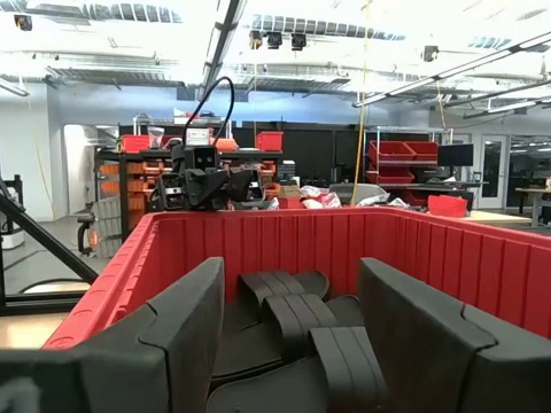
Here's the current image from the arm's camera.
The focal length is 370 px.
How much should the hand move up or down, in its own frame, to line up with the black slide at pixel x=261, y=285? 24.0 centimeters down
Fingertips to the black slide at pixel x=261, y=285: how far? 44.3 centimeters
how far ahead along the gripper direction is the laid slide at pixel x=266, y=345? 26.8 centimeters
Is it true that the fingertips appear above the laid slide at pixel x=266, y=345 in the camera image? yes
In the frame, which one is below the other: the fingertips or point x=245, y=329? point x=245, y=329
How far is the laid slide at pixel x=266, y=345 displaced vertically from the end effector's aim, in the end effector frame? 25.9 centimeters down
